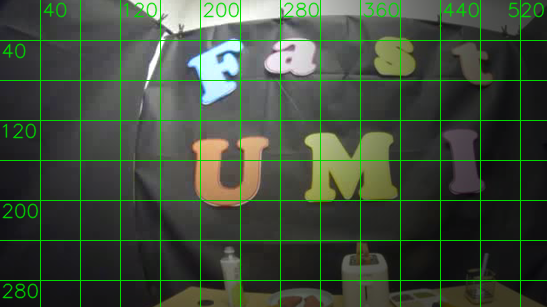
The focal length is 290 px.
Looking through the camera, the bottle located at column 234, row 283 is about 761 mm away.
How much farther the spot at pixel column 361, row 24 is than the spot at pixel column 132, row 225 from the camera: 189 mm.
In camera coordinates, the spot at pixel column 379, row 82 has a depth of 1138 mm.
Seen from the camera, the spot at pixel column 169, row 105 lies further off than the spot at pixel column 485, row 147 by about 328 mm.
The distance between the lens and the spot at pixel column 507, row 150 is 898 mm.
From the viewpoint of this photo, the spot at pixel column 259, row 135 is 1169 mm away.
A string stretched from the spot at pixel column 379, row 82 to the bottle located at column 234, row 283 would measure 1036 mm.
